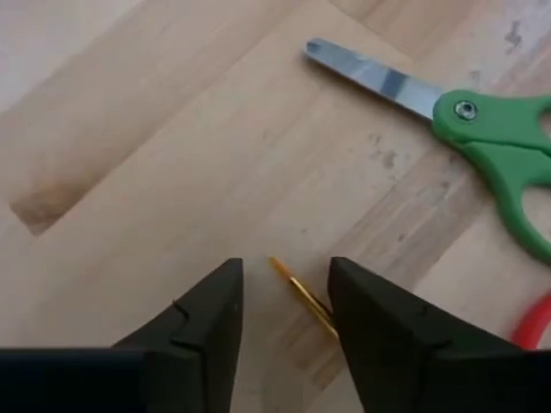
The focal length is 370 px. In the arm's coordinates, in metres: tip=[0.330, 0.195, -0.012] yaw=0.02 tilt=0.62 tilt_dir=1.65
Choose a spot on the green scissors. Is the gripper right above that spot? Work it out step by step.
Green scissors: pixel (486, 125)
Where the gripper would land: (285, 270)
Offset right in the image ~ 0.057 m
Offset up in the image ~ 0.040 m
Image right, in the arm's axes = (cos(yaw), sin(yaw)) = (cos(0.02), sin(0.02)) = (1.000, 0.020)
Image up, in the arm's axes = (-sin(yaw), cos(yaw)) = (-0.020, 1.000)
Move = offset right * image right + offset up * image up = 0.057 * (1.000, 0.020) + 0.040 * (-0.020, 1.000) = (0.056, 0.041) m
Target = tip + move = (0.330, 0.195) + (0.056, 0.041) = (0.386, 0.236) m
Length of the move = sqrt(0.056**2 + 0.041**2) = 0.069 m
Lined up (within 0.02 m)? 0.069 >= 0.02, so no
